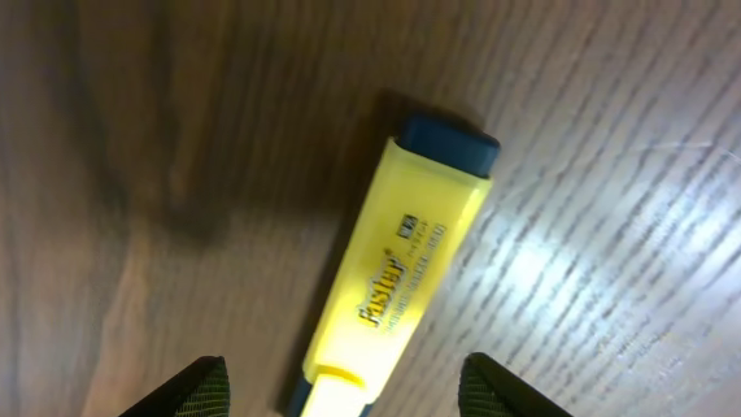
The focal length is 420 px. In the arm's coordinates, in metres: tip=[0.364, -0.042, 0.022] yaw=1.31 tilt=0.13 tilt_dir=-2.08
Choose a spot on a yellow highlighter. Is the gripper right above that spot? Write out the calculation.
Yellow highlighter: at (399, 278)
Where the gripper would land: (349, 333)
Error right in the image ~ 0.012 m
Error up in the image ~ 0.018 m
Image right, in the arm's axes = (cos(yaw), sin(yaw)) = (cos(1.31), sin(1.31)) = (0.258, 0.966)
Image up, in the arm's axes = (-sin(yaw), cos(yaw)) = (-0.966, 0.258)
Move = error right * image right + error up * image up = 0.012 * (0.258, 0.966) + 0.018 * (-0.966, 0.258) = (-0.014, 0.016) m
New position = tip + move = (0.364, -0.042) + (-0.014, 0.016) = (0.350, -0.026) m
Length of the move = sqrt((-0.014)**2 + 0.016**2) = 0.021 m
Lined up (within 0.02 m)? 0.021 >= 0.02, so no
